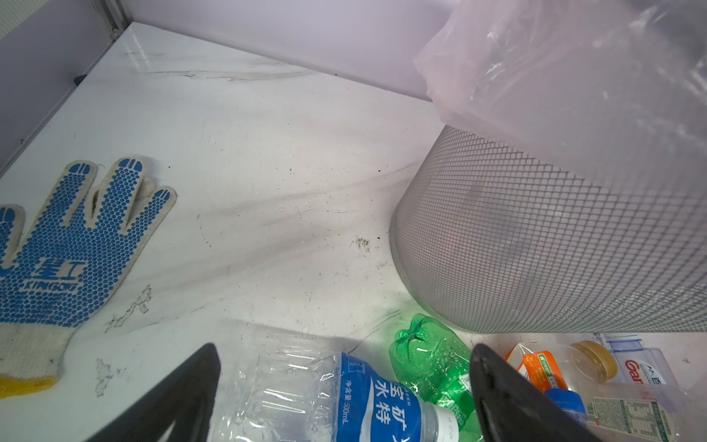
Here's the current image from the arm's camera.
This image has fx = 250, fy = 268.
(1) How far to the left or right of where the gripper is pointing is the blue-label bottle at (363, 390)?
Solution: right by 16 mm
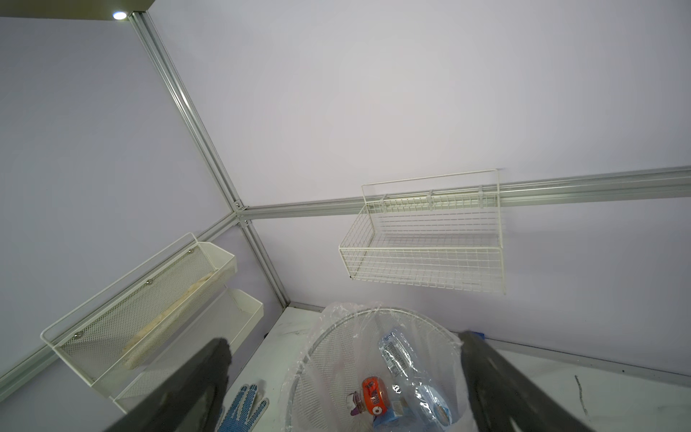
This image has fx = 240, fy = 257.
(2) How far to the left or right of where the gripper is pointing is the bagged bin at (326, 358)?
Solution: left by 24 mm
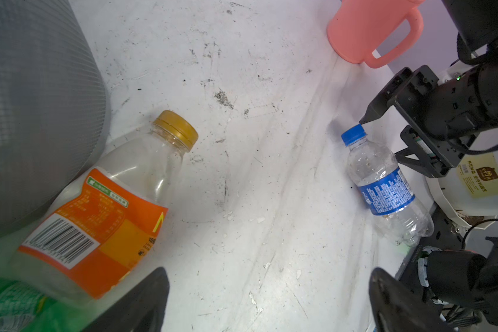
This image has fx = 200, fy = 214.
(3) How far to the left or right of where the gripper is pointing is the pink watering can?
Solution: right by 160 mm
